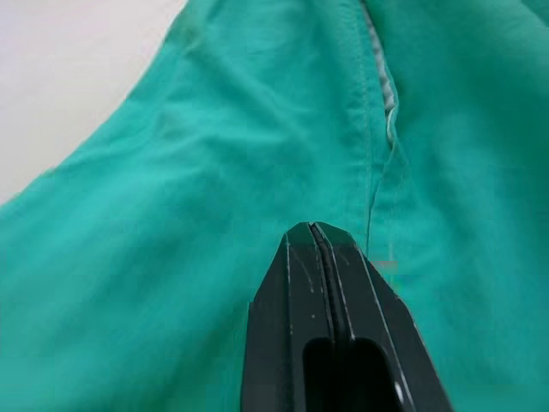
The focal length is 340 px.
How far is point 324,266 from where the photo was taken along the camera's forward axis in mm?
69

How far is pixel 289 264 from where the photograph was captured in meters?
0.069

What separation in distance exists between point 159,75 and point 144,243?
0.311 ft

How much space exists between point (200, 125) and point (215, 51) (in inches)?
1.85

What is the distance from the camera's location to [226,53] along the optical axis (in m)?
0.151

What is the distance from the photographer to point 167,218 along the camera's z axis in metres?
0.093

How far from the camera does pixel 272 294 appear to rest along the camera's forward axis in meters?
0.065

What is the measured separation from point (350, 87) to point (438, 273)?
0.075m

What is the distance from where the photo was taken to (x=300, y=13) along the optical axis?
0.155 m

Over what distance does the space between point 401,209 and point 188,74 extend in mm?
106

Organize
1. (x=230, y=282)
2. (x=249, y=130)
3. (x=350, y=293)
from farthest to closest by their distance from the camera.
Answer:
(x=249, y=130) > (x=230, y=282) > (x=350, y=293)

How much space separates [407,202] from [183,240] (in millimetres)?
70

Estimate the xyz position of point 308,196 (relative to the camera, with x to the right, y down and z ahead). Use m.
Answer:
(0.011, -0.003, 0.110)

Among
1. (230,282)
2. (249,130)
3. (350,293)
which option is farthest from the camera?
(249,130)

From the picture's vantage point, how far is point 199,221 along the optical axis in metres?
0.097

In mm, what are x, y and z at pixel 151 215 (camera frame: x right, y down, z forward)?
(-34, 3, 93)

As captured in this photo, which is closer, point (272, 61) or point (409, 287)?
point (409, 287)

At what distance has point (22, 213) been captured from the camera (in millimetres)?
107

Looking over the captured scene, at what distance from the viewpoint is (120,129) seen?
0.439ft

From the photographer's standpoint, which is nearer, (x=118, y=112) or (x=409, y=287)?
(x=409, y=287)

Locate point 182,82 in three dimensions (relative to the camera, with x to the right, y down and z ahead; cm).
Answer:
(-4.0, -5.3, 14.5)

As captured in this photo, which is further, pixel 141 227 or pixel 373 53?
pixel 373 53
